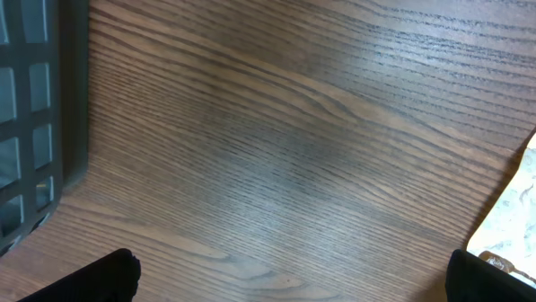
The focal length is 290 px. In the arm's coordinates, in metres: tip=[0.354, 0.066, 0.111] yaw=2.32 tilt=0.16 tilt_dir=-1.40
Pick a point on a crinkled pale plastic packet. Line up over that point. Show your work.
Crinkled pale plastic packet: at (525, 232)
Spot straight below the gripper: (309, 152)
Offset right in the image ≈ 0.147 m
Offset up in the image ≈ -0.045 m
Image right, in the arm's axes = (cos(yaw), sin(yaw)) = (cos(2.32), sin(2.32)) = (-0.681, 0.732)
Image up, in the arm's axes = (-sin(yaw), cos(yaw)) = (-0.732, -0.681)
Move = offset right * image right + offset up * image up = 0.147 * (-0.681, 0.732) + (-0.045) * (-0.732, -0.681) = (-0.067, 0.138) m
Target = tip + move = (0.354, 0.066) + (-0.067, 0.138) = (0.287, 0.204) m
Length of the move = sqrt((-0.067)^2 + 0.138^2) = 0.153 m
Already lined up (within 0.02 m)? 0.153 >= 0.02, so no
